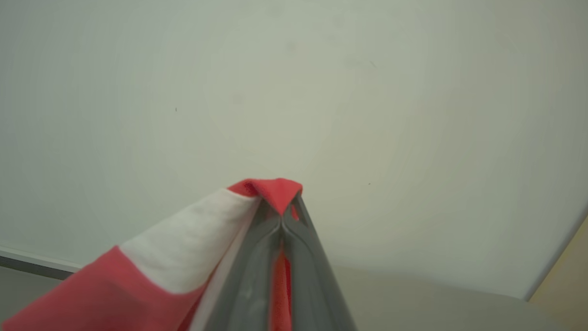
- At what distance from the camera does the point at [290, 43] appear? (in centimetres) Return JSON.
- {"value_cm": 57.1}
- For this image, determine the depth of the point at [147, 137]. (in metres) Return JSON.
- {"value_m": 0.592}
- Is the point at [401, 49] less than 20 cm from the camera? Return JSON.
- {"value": false}
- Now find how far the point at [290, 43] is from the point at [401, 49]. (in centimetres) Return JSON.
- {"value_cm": 27.0}
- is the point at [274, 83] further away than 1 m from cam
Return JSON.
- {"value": false}
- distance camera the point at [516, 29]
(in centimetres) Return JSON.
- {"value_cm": 58.7}
